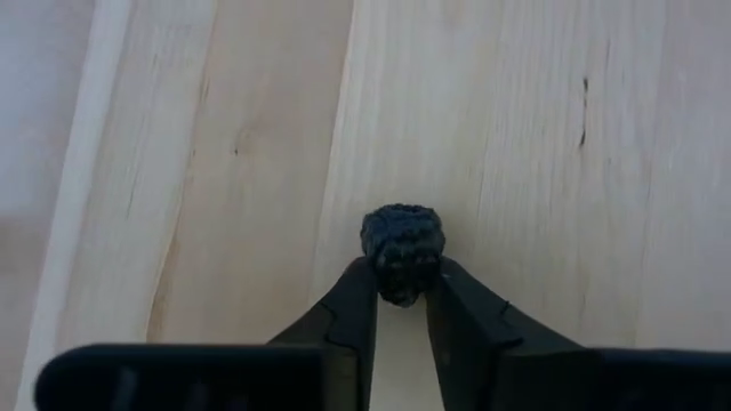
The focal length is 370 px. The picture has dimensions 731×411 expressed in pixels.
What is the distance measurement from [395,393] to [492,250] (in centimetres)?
5.0

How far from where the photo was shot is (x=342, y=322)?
66 mm

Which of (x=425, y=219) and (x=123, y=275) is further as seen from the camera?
(x=123, y=275)

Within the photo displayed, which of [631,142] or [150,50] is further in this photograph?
[150,50]

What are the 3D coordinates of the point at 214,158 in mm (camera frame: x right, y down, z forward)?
(-50, -16, 119)

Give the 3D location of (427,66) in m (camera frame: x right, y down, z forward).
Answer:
(0.018, -0.044, 0.113)

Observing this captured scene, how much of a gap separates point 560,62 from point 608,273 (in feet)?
0.204

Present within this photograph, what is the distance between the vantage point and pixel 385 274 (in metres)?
0.088

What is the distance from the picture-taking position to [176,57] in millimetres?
124

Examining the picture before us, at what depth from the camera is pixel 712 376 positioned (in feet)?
0.111

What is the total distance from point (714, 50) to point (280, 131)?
0.127 m

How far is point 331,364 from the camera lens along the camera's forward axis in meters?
0.041

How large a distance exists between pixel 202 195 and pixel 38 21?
0.302 ft

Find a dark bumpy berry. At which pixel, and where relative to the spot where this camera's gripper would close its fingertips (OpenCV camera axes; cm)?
[402, 242], offset (-0.2, -1.1, -2.2)

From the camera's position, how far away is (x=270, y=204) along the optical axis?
0.378 ft

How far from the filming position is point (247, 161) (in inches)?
4.62

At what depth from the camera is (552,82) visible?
0.353ft
